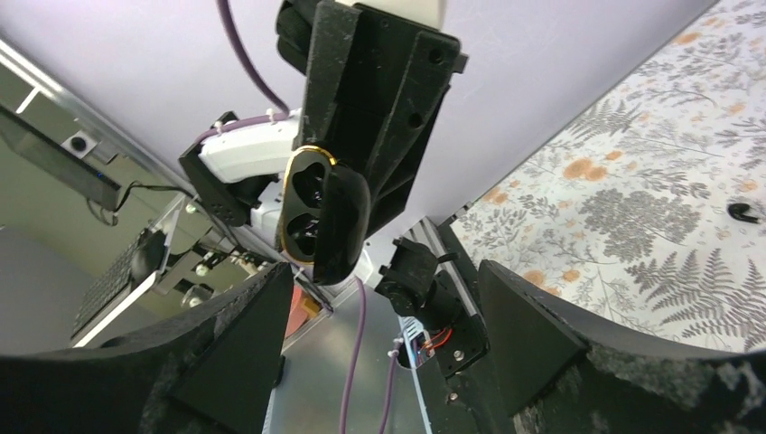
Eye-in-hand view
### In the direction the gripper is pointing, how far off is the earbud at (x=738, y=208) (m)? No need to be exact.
0.19

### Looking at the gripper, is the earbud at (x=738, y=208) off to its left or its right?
right

